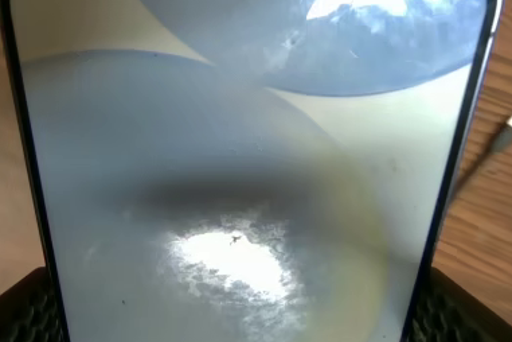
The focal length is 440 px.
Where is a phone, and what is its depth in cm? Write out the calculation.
Position in the image: (245, 72)
Edge pixels: (26, 160), (457, 160)
Apparent span = 457 - 26 = 431 px
Actual span ≈ 7.3 cm
Depth = focal length × actual span / apparent span = 440 × 7.3 / 431 = 7.5 cm
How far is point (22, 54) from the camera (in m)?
0.068
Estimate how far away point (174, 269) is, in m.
0.083
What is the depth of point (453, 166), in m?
0.074
